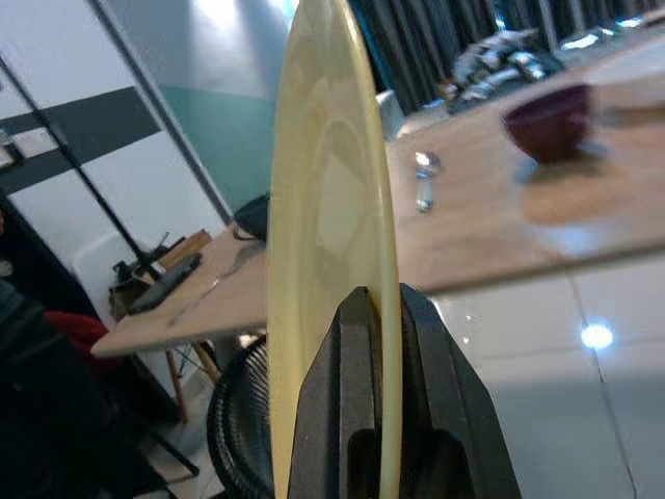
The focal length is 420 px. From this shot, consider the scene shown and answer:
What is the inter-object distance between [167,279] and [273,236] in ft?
2.111

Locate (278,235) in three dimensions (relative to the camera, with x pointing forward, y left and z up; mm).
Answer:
(208, 27, 4)

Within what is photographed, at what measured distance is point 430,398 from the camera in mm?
67

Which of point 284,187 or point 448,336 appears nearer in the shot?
point 448,336

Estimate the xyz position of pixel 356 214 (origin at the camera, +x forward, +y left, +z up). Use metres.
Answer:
(0.131, -0.007, 0.009)

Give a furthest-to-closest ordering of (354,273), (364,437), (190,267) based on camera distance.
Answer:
(190,267) → (354,273) → (364,437)

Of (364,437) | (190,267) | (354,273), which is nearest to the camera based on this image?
(364,437)

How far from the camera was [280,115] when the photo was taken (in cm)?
18.5

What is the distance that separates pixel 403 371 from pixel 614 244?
0.942 feet

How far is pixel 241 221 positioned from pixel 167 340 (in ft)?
0.745

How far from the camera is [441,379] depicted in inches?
2.75

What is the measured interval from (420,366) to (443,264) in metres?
0.315

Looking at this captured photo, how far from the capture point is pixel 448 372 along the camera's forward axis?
0.072 metres

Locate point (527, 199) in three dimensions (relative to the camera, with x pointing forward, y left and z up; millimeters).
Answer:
(407, -187, 44)

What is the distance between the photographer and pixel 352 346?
0.078 metres

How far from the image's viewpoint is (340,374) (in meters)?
0.073

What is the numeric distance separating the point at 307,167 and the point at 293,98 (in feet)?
0.094

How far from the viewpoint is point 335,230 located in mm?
154

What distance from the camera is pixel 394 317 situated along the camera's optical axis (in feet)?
0.231

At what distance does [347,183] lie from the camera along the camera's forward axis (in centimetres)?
13.8

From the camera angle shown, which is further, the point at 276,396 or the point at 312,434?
the point at 276,396
